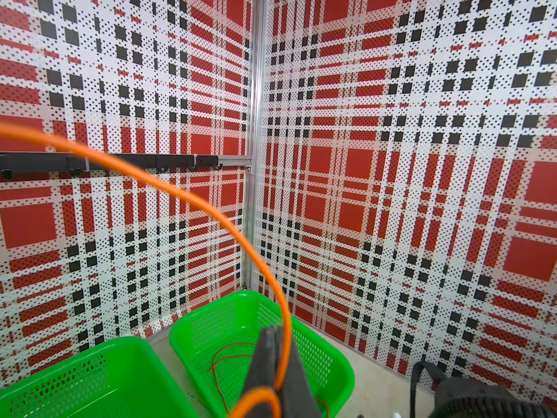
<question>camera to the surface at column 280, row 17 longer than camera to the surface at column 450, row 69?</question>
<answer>Yes.</answer>
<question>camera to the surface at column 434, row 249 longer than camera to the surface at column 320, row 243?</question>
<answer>No.</answer>
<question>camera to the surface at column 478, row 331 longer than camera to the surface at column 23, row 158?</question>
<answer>Yes.</answer>
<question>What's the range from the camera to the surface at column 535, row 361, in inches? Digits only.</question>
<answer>19.8</answer>
